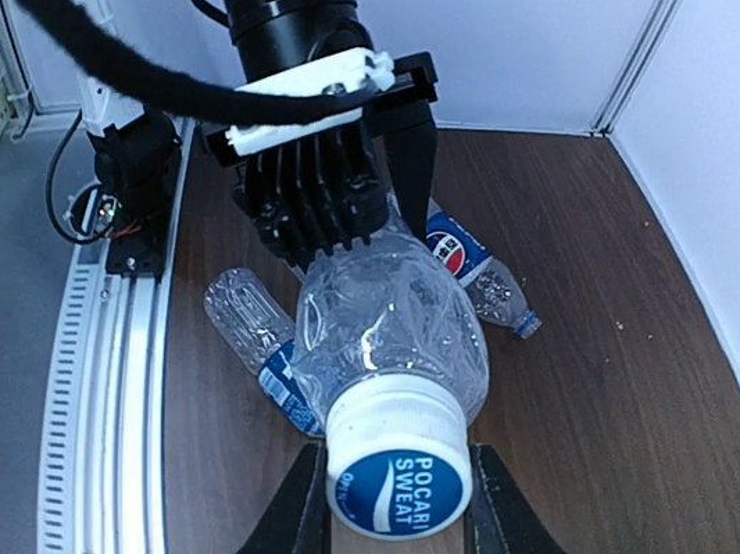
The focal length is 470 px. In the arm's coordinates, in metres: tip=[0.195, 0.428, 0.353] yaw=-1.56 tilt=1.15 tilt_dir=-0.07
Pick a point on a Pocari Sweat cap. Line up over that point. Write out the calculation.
Pocari Sweat cap: at (399, 478)
Going straight down, the gripper lands at: (399, 470)
Offset right in the image ≈ -0.002 m
Offset up in the image ≈ -0.005 m
Image right, in the arm's axes = (cos(yaw), sin(yaw)) = (cos(-1.56), sin(-1.56)) = (0.011, -1.000)
Image up, in the arm's axes = (-sin(yaw), cos(yaw)) = (1.000, 0.011)
Move = offset right × image right + offset up × image up = -0.002 × (0.011, -1.000) + (-0.005) × (1.000, 0.011) = (-0.005, 0.002) m
Goal = tip + move = (0.195, 0.428) + (-0.005, 0.002) = (0.190, 0.430) m
Length of the move = √((-0.005)² + 0.002²) = 0.005 m
Lined up before moving (within 0.02 m)? 0.005 < 0.02, so yes
